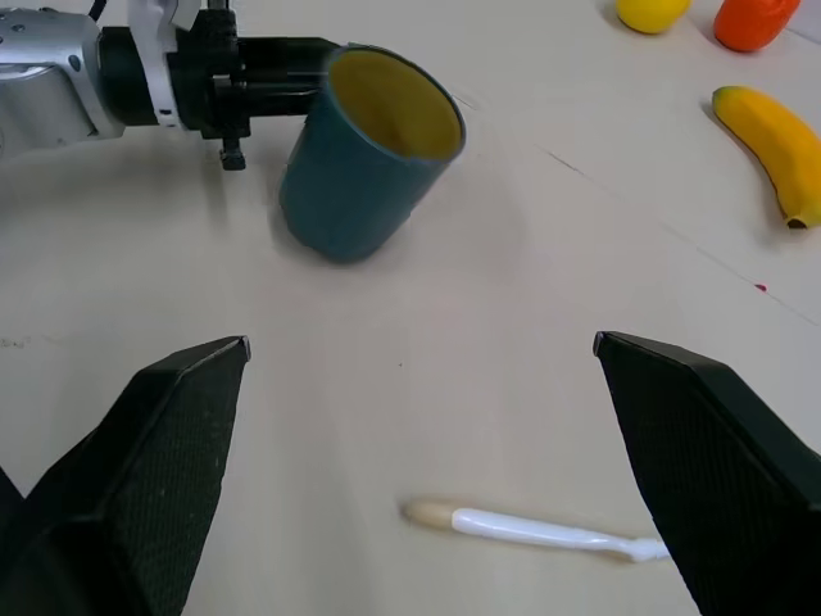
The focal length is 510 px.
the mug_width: 7cm
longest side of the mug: 12cm
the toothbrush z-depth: 26cm
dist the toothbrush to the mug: 21cm
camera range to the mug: 23cm
